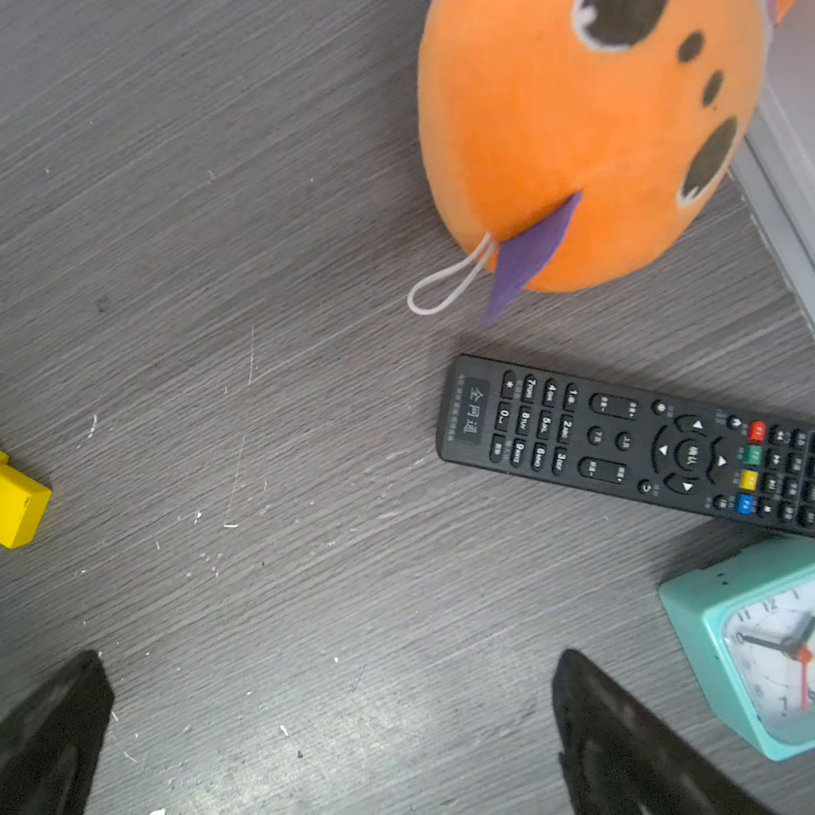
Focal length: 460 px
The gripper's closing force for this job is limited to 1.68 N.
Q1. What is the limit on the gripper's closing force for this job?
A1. 1.68 N

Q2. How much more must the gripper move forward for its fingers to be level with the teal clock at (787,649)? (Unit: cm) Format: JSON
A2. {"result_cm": 5.9}

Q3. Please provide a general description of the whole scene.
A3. An orange plush toy, a black remote control and a teal clock lie towards the right of a grey, wood-grained surface. Part of a bright yellow object is visible at the left edge. Two dark gripper fingers extend into view from the bottom.

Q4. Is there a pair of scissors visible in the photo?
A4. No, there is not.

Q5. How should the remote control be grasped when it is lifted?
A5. Across its narrow sides, avoiding the buttons.

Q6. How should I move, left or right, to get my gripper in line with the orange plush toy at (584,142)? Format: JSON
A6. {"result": "right"}

